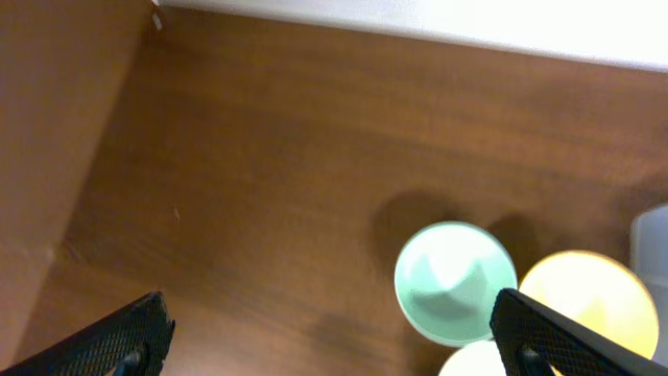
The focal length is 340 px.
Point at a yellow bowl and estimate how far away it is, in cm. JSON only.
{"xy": [578, 281], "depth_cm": 35.9}
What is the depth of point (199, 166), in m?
0.482
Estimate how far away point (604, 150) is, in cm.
39.6
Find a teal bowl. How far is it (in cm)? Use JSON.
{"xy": [455, 269], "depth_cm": 39.4}
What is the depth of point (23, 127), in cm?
41.9
